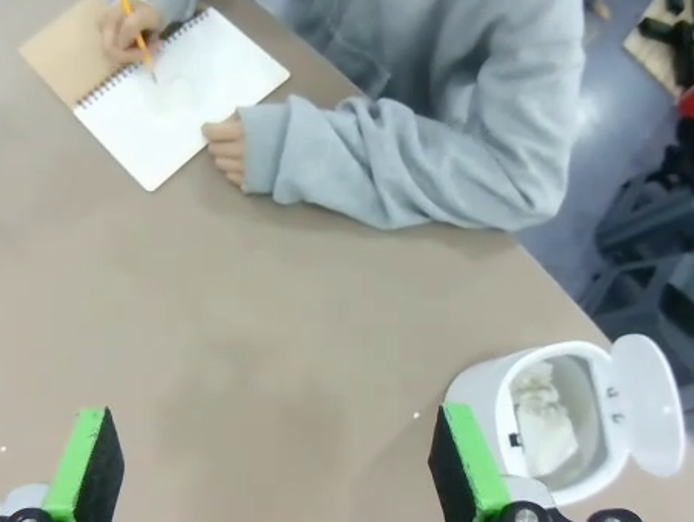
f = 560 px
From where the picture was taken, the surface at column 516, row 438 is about 42 centimeters away.
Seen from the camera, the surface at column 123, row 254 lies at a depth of 54 centimeters.
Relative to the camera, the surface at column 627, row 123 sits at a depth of 184 centimeters.
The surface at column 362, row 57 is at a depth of 66 centimeters.
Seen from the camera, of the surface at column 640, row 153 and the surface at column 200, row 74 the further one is the surface at column 640, row 153.
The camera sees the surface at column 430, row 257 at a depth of 59 centimeters.
